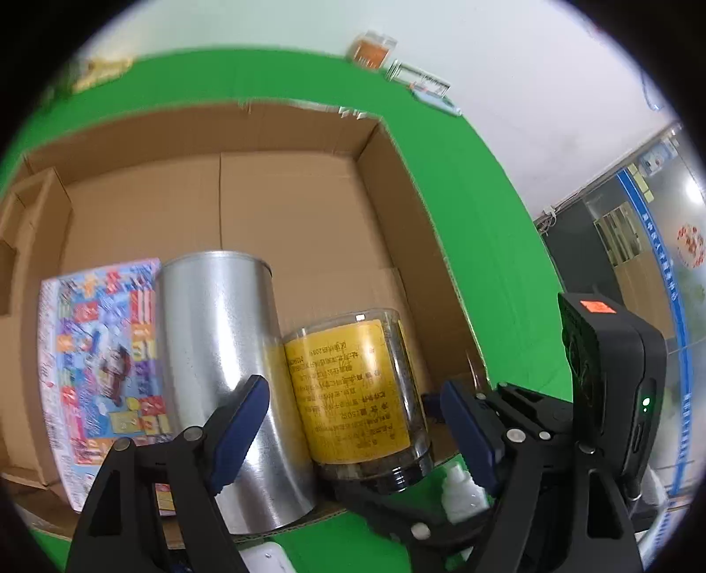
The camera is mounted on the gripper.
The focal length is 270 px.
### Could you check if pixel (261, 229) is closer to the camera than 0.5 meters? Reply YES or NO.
YES

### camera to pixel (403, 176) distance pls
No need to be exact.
0.24 meters

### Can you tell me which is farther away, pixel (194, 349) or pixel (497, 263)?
pixel (497, 263)

